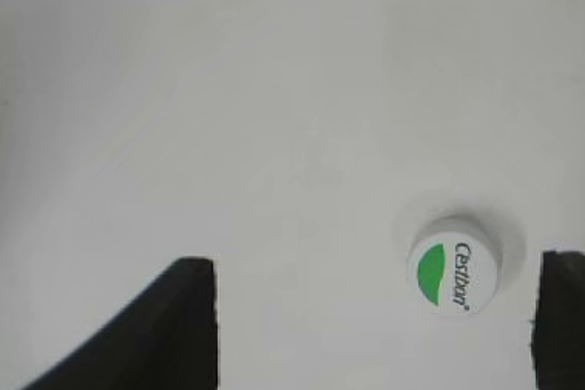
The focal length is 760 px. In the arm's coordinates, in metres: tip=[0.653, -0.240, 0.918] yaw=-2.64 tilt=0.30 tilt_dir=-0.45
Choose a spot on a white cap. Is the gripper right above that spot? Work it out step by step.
White cap: at (454, 264)
Going straight down, the gripper lands at: (438, 159)
Gap right in the picture ≈ 0.006 m
Gap up in the picture ≈ -0.032 m
Picture right, in the arm's axes = (cos(yaw), sin(yaw)) = (cos(-2.64), sin(-2.64)) = (-0.877, -0.481)
Picture up, in the arm's axes = (-sin(yaw), cos(yaw)) = (0.481, -0.877)
Move = gap right × picture right + gap up × picture up = 0.006 × (-0.877, -0.481) + (-0.032) × (0.481, -0.877) = (-0.021, 0.025) m
Goal = tip + move = (0.653, -0.240) + (-0.021, 0.025) = (0.632, -0.215) m
Distance to move = √((-0.021)² + 0.025²) = 0.033 m
Lined up (within 0.02 m)? 0.033 ≥ 0.02, so no
